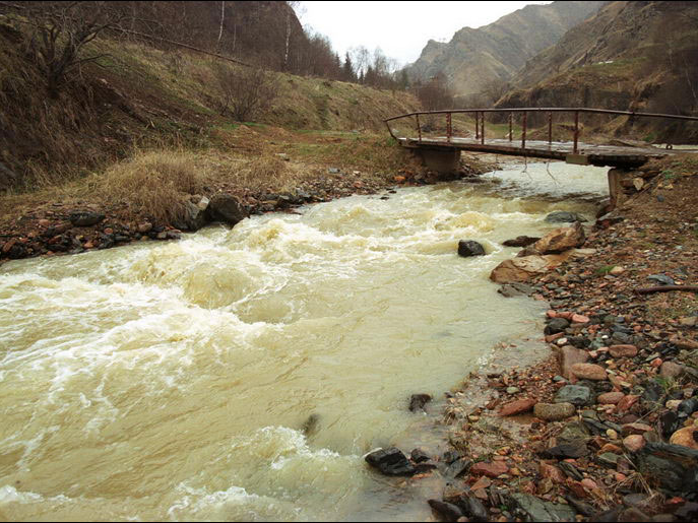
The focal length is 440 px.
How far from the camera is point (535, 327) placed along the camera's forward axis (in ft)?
16.9

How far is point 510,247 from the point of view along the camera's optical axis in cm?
849

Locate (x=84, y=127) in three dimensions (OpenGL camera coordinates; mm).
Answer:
(-7624, 3867, -12648)

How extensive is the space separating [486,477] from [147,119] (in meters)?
16.2

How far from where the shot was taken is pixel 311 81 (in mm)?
34512

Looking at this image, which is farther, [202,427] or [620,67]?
[620,67]

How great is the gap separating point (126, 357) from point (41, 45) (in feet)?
37.4

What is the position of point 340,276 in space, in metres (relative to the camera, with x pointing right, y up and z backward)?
(-0.14, -0.26, -7.43)

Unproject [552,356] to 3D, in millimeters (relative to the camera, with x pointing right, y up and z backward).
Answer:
(1982, -933, -4372)

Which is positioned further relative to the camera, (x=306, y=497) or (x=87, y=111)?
(x=87, y=111)

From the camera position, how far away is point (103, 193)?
1004cm

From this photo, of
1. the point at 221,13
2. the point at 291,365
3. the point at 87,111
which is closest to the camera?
the point at 221,13

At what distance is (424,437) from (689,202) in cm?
637

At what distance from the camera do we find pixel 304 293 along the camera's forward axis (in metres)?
6.66

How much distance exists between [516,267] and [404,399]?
3.75m

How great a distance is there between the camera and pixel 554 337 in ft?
15.5

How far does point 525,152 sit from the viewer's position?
12.3m

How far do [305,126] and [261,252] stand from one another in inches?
803

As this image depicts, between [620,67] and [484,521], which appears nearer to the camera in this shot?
[484,521]

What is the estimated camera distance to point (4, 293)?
5.95 m

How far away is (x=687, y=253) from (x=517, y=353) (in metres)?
2.91

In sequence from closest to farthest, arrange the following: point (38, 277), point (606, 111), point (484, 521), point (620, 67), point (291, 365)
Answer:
point (484, 521) → point (291, 365) → point (38, 277) → point (606, 111) → point (620, 67)

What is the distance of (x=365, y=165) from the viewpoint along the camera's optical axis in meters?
17.3
